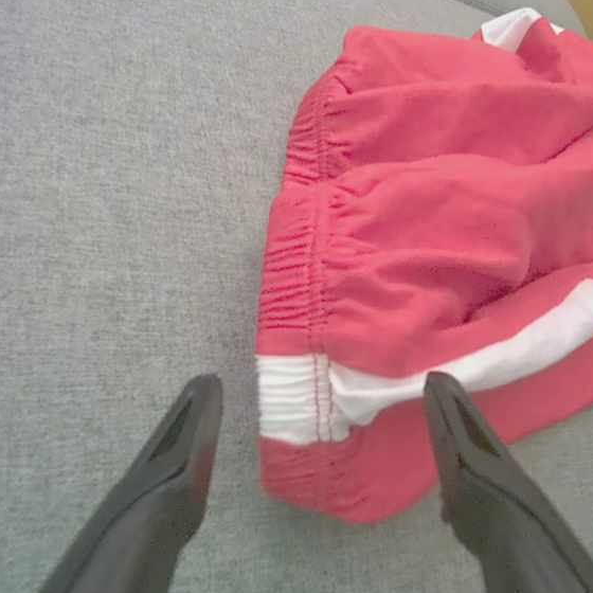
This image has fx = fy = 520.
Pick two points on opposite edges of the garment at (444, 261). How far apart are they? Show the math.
True span: about 15.4 cm
Edge pixels: (338, 58), (533, 430)
Apparent span = sqrt((533 - 338)^2 + (430 - 58)^2) = 420 px
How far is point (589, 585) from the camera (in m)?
0.062
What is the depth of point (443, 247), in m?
0.134
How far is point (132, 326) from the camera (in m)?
0.145
